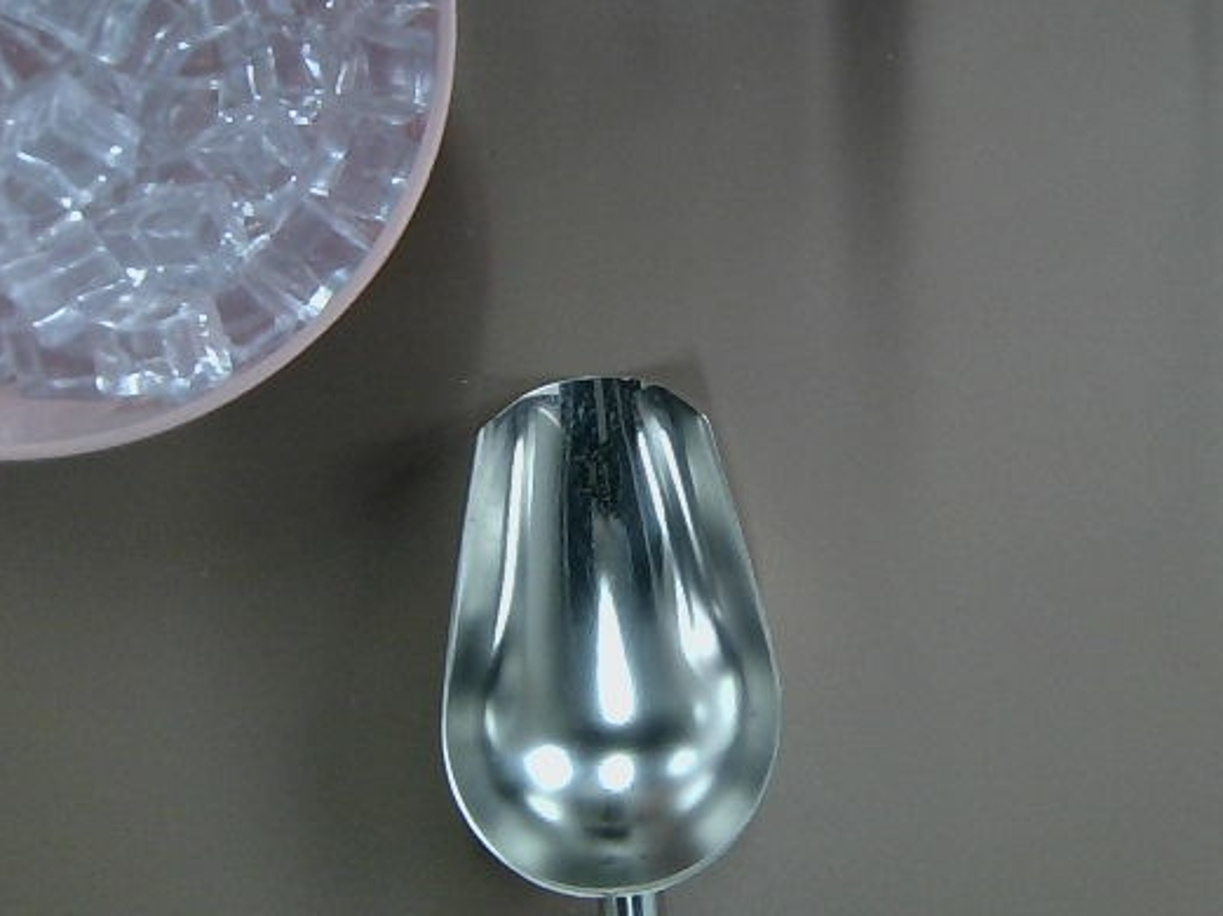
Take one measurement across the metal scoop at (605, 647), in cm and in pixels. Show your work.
Actual span ≈ 9.4 cm
Edge pixels: (449, 647), (771, 647)
Span in pixels = 771 - 449 = 322 px
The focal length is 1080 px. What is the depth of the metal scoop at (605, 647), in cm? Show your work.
Distance = focal length * actual span / span in pixels = 1080 * 9.4 / 322 = 31.5 cm
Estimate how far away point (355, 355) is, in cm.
34.2
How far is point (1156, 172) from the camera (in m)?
0.368
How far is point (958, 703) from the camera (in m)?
0.368
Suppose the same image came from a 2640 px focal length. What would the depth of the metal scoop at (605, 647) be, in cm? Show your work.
Distance = focal length * actual span / span in pixels = 2640 * 9.4 / 322 = 77.1 cm
